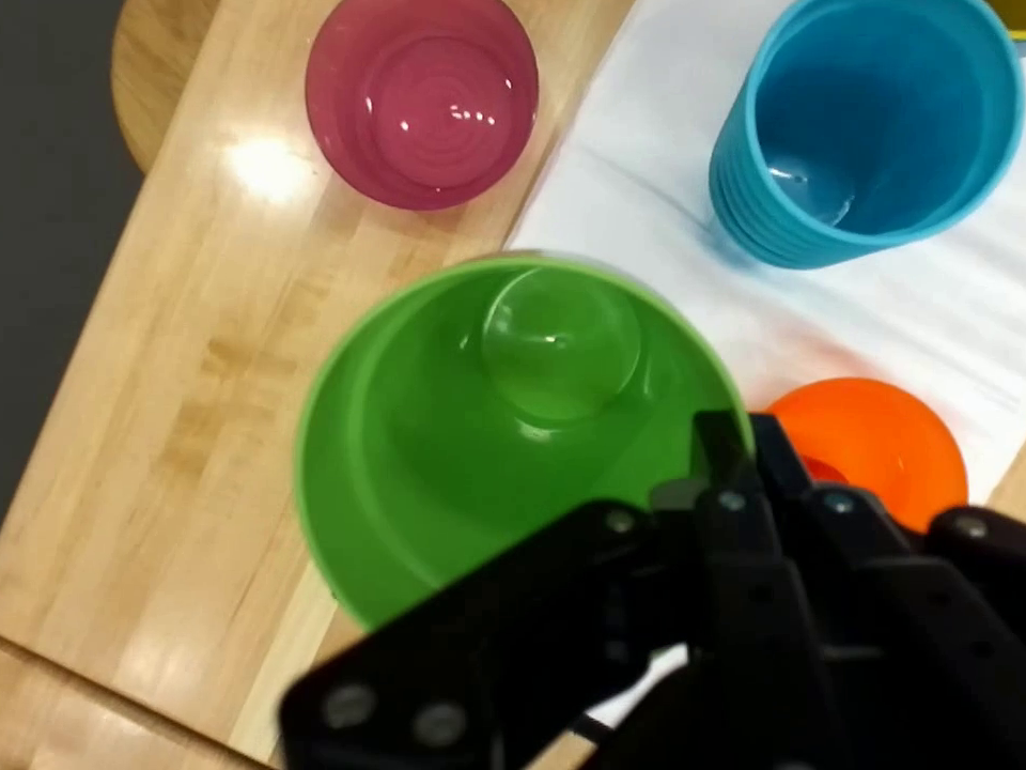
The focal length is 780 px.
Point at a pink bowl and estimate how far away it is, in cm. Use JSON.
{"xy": [423, 78], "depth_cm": 44.3}
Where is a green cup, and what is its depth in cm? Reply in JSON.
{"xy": [513, 388], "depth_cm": 25.1}
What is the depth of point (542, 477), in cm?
23.6
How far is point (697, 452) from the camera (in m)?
0.159
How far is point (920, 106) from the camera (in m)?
0.258
